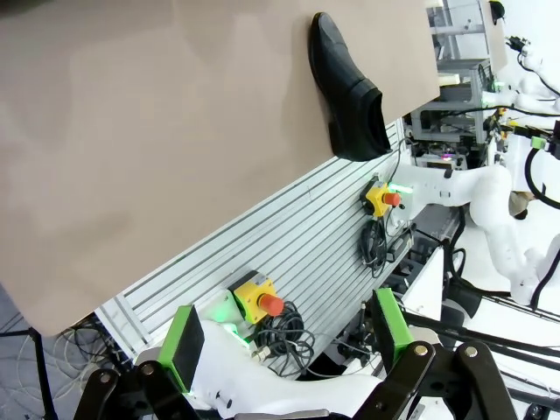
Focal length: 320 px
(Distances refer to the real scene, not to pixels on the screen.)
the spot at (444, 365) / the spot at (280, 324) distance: 0.679 meters
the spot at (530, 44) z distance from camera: 1.684 meters
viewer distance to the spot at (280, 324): 0.732 meters
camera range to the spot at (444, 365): 0.089 meters
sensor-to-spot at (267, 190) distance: 0.481 meters
